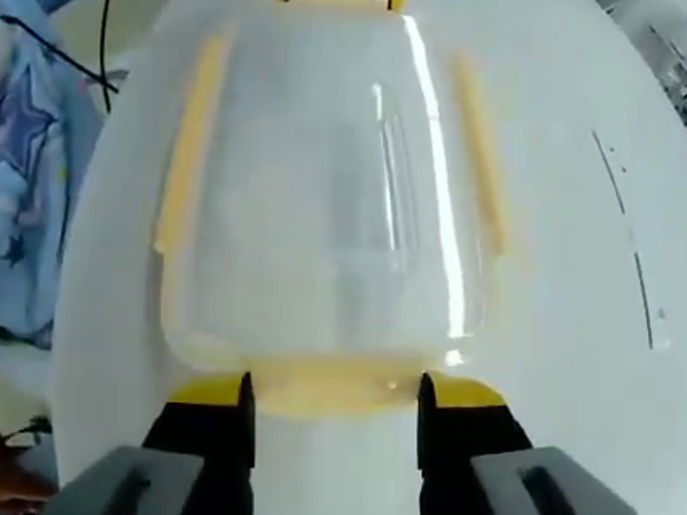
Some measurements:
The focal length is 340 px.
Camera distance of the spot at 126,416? It's about 16.9 centimetres away.
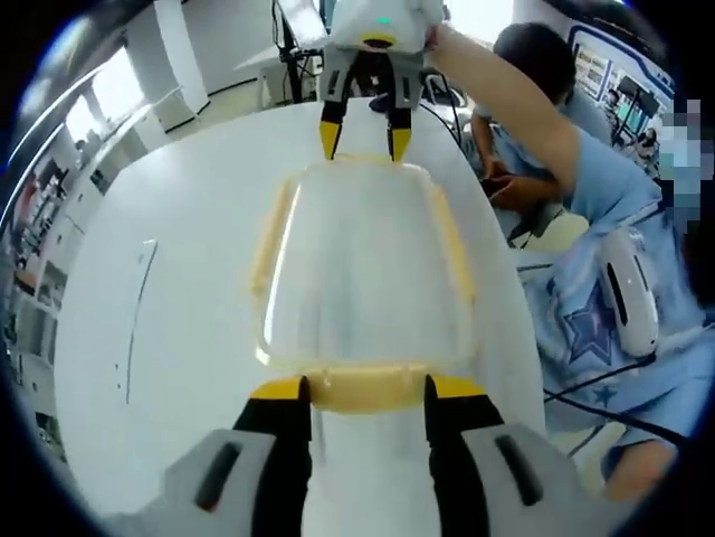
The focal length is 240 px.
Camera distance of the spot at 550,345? It's about 28.0 centimetres away.
